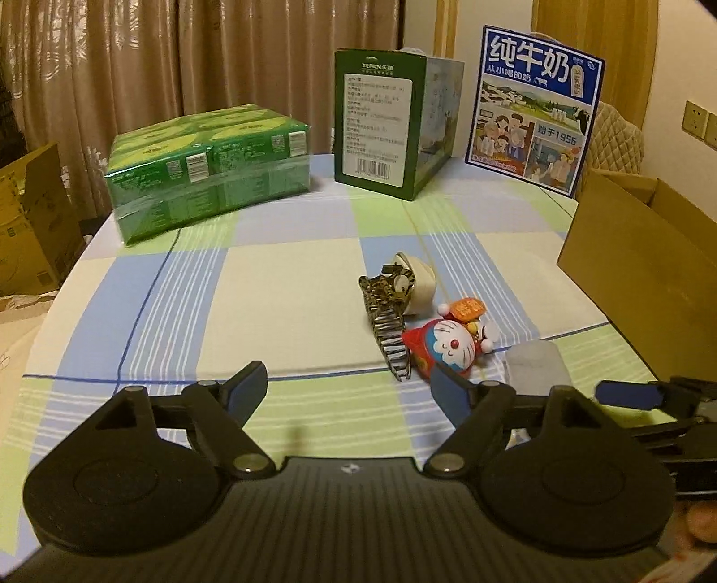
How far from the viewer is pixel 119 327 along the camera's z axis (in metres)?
0.25

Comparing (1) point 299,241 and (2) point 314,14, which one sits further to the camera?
(2) point 314,14

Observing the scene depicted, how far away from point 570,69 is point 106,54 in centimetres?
155.8

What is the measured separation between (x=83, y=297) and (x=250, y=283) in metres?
0.20

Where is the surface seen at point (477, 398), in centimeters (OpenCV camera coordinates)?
(4.0, 3.5, 9.5)

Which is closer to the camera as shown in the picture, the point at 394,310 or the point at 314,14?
the point at 394,310

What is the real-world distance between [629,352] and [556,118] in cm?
42.2

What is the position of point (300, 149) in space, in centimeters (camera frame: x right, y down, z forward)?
(-6.3, -17.6, 40.6)

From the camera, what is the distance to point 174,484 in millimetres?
49

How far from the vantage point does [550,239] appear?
0.40 m

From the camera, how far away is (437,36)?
0.78 meters

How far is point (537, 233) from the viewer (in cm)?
40.7

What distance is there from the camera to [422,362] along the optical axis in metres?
0.22

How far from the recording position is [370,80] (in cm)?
36.7

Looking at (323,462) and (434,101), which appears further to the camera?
(434,101)

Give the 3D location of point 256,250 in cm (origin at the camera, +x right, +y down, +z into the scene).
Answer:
(-9.9, -3.7, 34.7)

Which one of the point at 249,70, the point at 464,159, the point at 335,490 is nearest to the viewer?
the point at 335,490

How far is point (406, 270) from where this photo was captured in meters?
0.26

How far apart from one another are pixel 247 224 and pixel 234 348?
0.19 meters

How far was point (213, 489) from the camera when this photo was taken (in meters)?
0.05

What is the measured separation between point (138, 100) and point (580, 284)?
1544 millimetres

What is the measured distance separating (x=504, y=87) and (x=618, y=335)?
44.9cm

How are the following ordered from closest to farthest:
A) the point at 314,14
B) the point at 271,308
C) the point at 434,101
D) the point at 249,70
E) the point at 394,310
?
the point at 394,310
the point at 271,308
the point at 434,101
the point at 314,14
the point at 249,70
